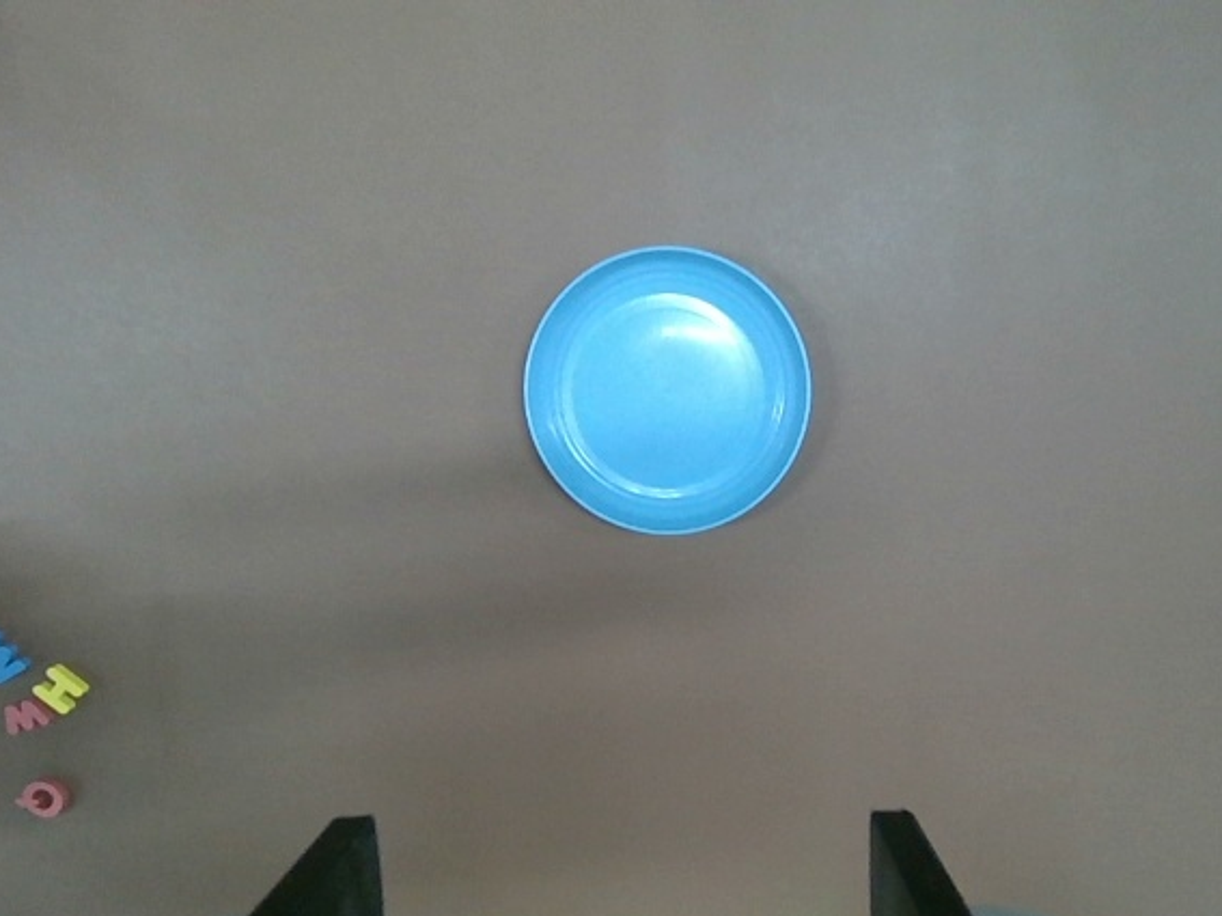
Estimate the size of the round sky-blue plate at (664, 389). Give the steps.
Actual span ≈ 20.1 cm
Edges: (522, 391), (813, 391)
Apparent span = 813 - 522 = 291 px
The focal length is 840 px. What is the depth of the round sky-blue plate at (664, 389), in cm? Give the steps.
Depth = focal length * actual span / apparent span = 840 * 20.1 / 291 = 58.0 cm
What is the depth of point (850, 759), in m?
0.656
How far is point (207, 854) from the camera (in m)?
0.697
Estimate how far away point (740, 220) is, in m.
0.570
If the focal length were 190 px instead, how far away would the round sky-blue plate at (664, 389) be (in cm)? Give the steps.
Depth = focal length * actual span / apparent span = 190 * 20.1 / 291 = 13.1 cm
